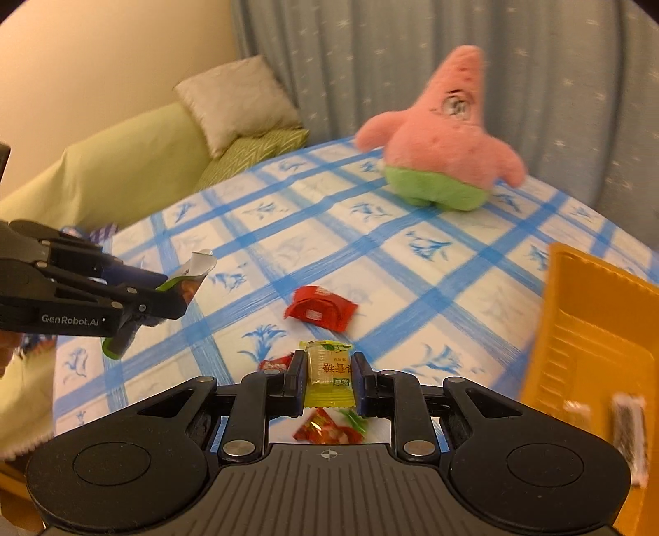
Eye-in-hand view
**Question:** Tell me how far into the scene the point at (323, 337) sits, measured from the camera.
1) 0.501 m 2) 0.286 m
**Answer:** 2

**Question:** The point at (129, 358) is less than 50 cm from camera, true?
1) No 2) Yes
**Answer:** 2

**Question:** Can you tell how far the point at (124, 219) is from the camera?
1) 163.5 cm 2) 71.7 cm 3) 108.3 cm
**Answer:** 3

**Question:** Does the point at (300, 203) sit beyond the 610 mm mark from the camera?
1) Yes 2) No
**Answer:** 2

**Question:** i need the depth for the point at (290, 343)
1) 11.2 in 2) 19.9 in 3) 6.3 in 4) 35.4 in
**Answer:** 1

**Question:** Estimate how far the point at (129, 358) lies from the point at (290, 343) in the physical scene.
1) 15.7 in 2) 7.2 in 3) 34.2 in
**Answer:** 2

